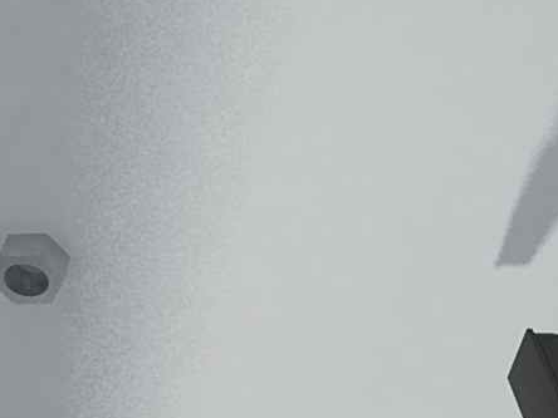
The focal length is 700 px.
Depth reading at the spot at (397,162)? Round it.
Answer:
Looks like 0.13m.
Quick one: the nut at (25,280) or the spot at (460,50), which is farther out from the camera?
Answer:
That would be the nut at (25,280).
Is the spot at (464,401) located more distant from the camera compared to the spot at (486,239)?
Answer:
Yes
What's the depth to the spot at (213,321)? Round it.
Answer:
I'd estimate 0.15m.
